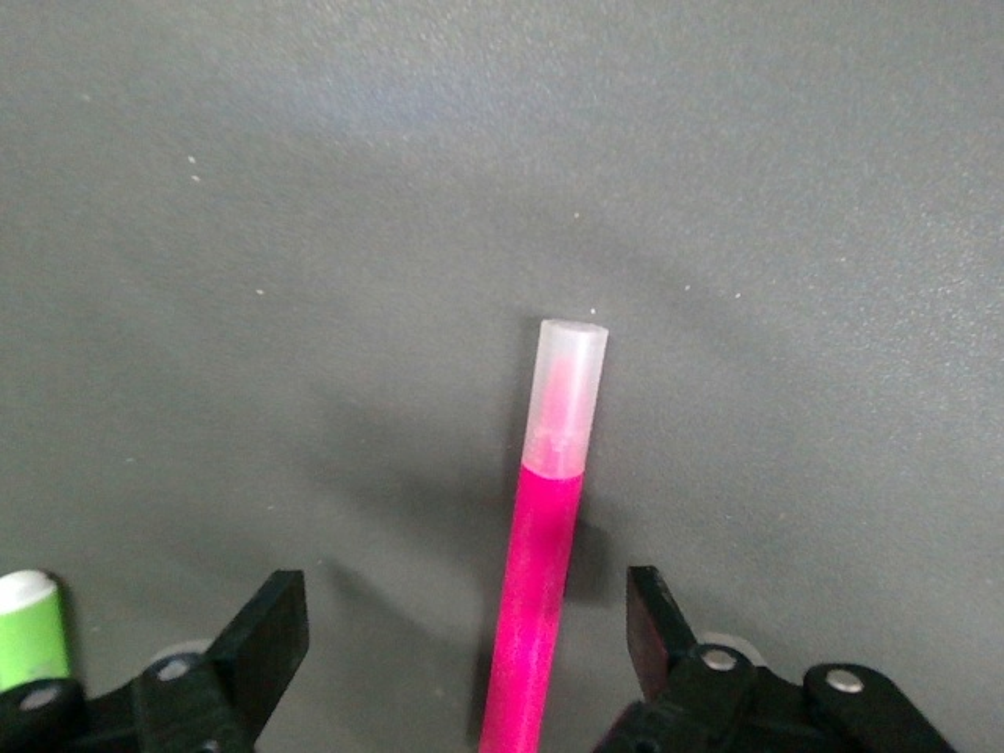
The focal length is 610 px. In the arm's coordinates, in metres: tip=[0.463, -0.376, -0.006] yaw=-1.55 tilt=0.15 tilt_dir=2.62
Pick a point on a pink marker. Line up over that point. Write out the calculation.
Pink marker: at (570, 349)
Where the gripper would land: (468, 613)
Offset right in the picture ≈ 0.027 m
Offset up in the picture ≈ 0.073 m
Picture right, in the arm's axes = (cos(yaw), sin(yaw)) = (cos(-1.55), sin(-1.55)) = (0.021, -1.000)
Picture up, in the arm's axes = (-sin(yaw), cos(yaw)) = (1.000, 0.021)
Move = offset right × picture right + offset up × picture up = 0.027 × (0.021, -1.000) + 0.073 × (1.000, 0.021) = (0.074, -0.025) m
New position = tip + move = (0.463, -0.376) + (0.074, -0.025) = (0.537, -0.401) m
Length of the move = √(0.074² + (-0.025)²) = 0.078 m
Lined up to begin with (within 0.02 m)? 0.078 ≥ 0.02, so no
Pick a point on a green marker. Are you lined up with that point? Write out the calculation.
Green marker: at (33, 639)
Where the gripper would land: (468, 613)
Offset right in the picture ≈ -0.118 m
Offset up in the picture ≈ -0.005 m
Picture right, in the arm's axes = (cos(yaw), sin(yaw)) = (cos(-1.55), sin(-1.55)) = (0.021, -1.000)
Picture up, in the arm's axes = (-sin(yaw), cos(yaw)) = (1.000, 0.021)
Move = offset right × picture right + offset up × picture up = -0.118 × (0.021, -1.000) + (-0.005) × (1.000, 0.021) = (-0.007, 0.118) m
New position = tip + move = (0.463, -0.376) + (-0.007, 0.118) = (0.456, -0.258) m
Length of the move = √((-0.007)² + 0.118²) = 0.118 m
Lined up (within 0.02 m)? 0.118 ≥ 0.02, so no
